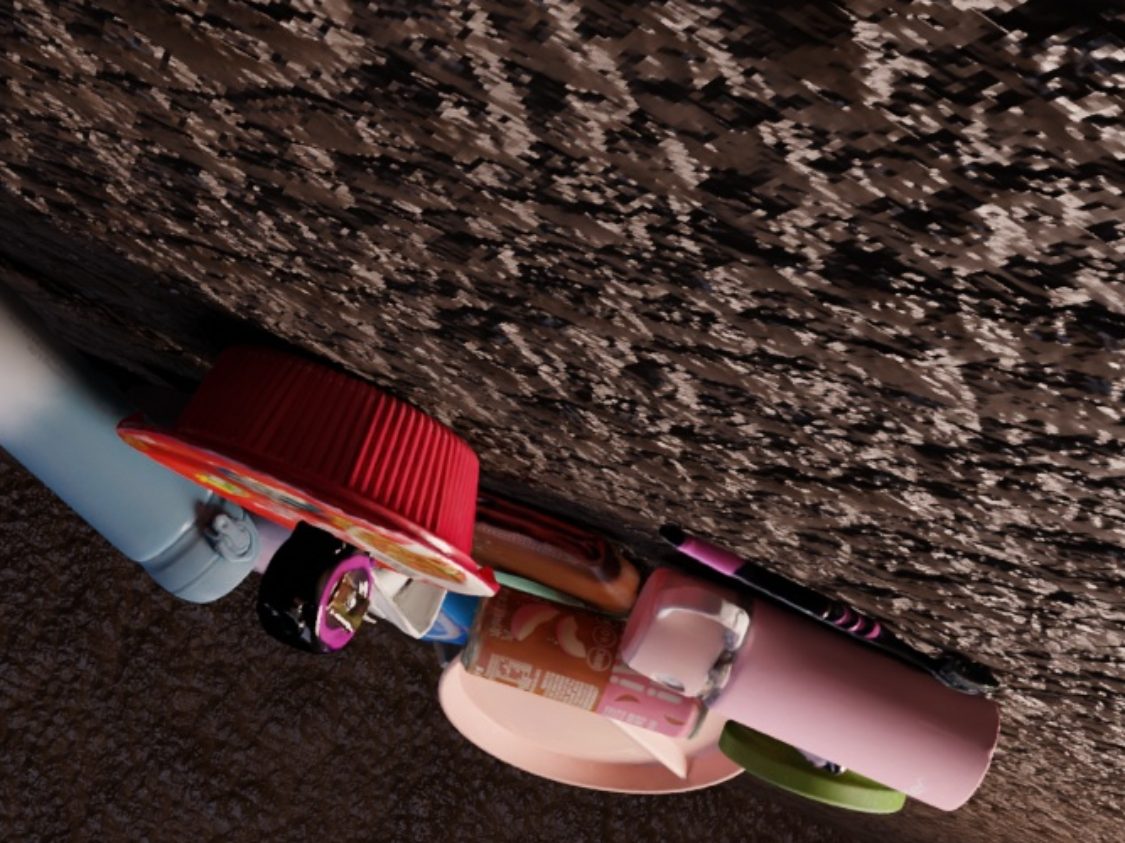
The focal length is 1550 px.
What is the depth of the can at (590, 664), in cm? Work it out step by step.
Opposite edges: (469, 636), (704, 710)
Physical size across the view ≈ 14.7 cm
Apparent size = √((704 − 469)² + (710 − 636)²) = 246 px
Depth = focal length × physical size ÷ apparent size = 1550 × 14.7 ÷ 246 = 92.6 cm
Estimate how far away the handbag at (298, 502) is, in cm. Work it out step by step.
Opposite edges: (120, 437), (473, 560)
Physical size across the view ≈ 22.7 cm
Apparent size = √((473 − 120)² + (560 − 437)²) = 374 px
Depth = focal length × physical size ÷ apparent size = 1550 × 22.7 ÷ 374 = 94.1 cm
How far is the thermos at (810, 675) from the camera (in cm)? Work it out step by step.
Opposite edges: (632, 611), (990, 763)
Physical size across the view ≈ 20.5 cm
Apparent size = √((990 − 632)² + (763 − 611)²) = 389 px
Depth = focal length × physical size ÷ apparent size = 1550 × 20.5 ÷ 389 = 81.7 cm
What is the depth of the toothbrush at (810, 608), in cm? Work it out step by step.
Opposite edges: (659, 533), (997, 690)
Physical size across the view ≈ 17.7 cm
Apparent size = √((997 − 659)² + (690 − 533)²) = 373 px
Depth = focal length × physical size ÷ apparent size = 1550 × 17.7 ÷ 373 = 73.6 cm
